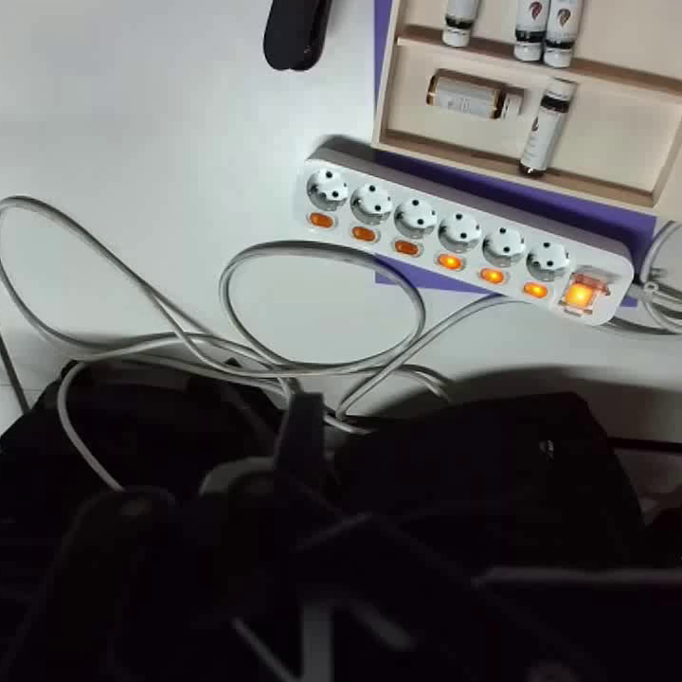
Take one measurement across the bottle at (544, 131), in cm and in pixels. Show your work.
Real size: about 8.0 cm
Edge pixels: (529, 175), (563, 82)
Size in pixels = sqrt((563 - 529)^2 + (175 - 82)^2) = 99 px
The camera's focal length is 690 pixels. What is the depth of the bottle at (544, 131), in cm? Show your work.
Depth = focal length * real size / size in pixels = 690 * 8.0 / 99 = 55.8 cm
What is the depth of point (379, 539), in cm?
9.5
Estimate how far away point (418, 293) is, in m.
0.712
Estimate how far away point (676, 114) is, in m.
0.574
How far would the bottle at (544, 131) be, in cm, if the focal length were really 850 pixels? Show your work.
Depth = focal length * real size / size in pixels = 850 * 8.0 / 99 = 68.7 cm
